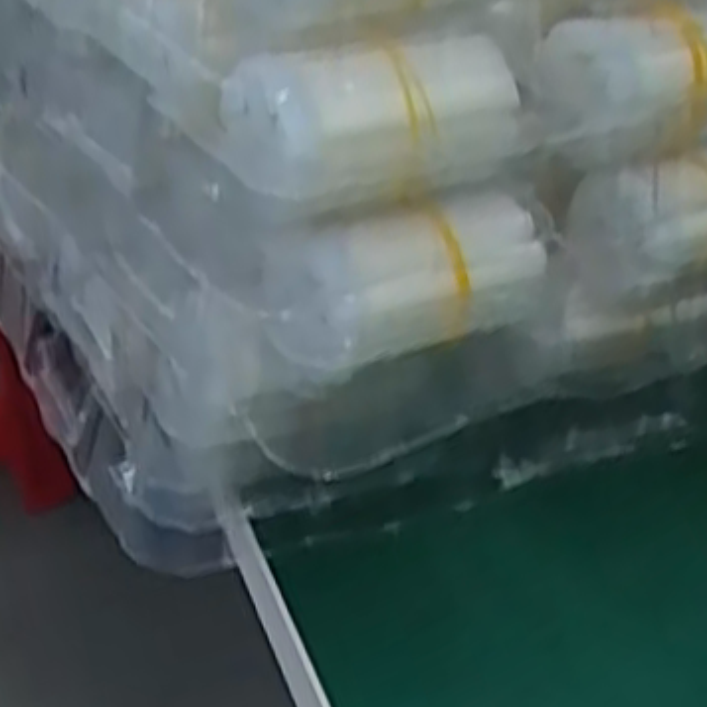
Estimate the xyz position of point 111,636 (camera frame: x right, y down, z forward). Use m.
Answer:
(-0.200, 0.234, 1.011)

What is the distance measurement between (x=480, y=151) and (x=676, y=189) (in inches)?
2.23

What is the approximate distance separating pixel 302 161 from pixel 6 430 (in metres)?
0.883

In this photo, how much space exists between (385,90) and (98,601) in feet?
2.650

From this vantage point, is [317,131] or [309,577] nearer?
[317,131]

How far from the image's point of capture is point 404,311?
11.35 inches

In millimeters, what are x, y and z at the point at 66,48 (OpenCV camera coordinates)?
(-75, -80, 327)

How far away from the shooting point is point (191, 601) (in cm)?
100.2

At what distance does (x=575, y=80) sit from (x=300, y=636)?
178 millimetres

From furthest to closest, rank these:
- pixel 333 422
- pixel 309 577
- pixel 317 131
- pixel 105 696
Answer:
pixel 105 696 → pixel 309 577 → pixel 333 422 → pixel 317 131

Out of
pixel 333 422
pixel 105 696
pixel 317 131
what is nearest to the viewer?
pixel 317 131

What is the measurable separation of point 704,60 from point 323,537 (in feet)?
0.543

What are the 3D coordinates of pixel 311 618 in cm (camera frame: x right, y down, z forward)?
(-1.2, 7.9, 36.4)

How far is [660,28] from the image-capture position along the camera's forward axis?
311 millimetres

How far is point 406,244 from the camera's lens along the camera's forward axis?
0.294 metres

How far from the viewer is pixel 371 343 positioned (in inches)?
11.44

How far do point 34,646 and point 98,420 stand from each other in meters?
0.732

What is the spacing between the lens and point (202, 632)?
101.0 cm

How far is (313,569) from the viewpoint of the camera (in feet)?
1.149

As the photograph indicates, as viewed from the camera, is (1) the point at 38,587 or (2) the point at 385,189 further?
(1) the point at 38,587

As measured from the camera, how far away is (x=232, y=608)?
1007 mm

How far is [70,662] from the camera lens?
1.014 m
